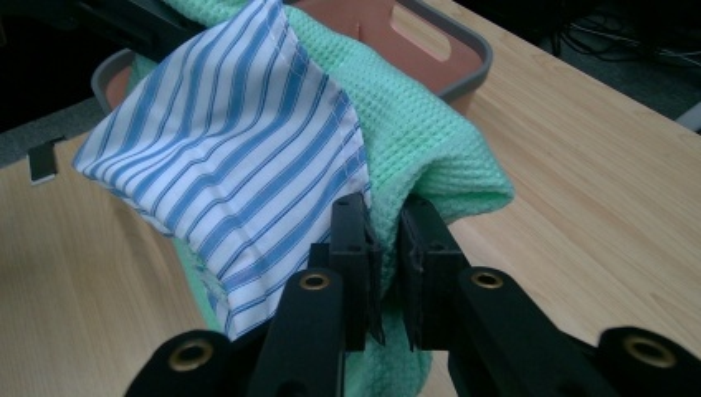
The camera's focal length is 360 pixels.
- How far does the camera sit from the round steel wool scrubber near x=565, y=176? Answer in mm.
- I can't find the round steel wool scrubber in this picture.
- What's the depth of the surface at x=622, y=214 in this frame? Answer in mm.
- Approximately 295 millimeters
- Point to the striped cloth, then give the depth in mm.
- x=224, y=141, 114 millimeters
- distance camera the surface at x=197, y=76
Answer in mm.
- Approximately 105 millimeters
